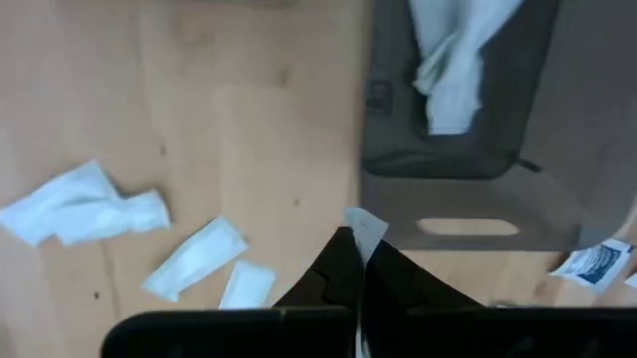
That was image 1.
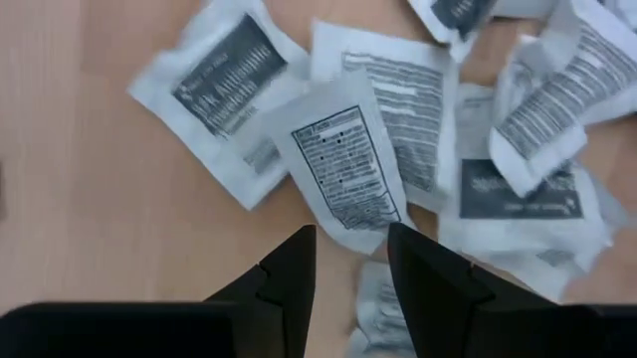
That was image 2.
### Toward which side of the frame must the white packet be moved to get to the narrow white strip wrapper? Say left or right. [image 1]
left

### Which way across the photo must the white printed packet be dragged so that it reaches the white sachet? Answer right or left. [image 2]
right

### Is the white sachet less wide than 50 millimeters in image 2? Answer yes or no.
yes

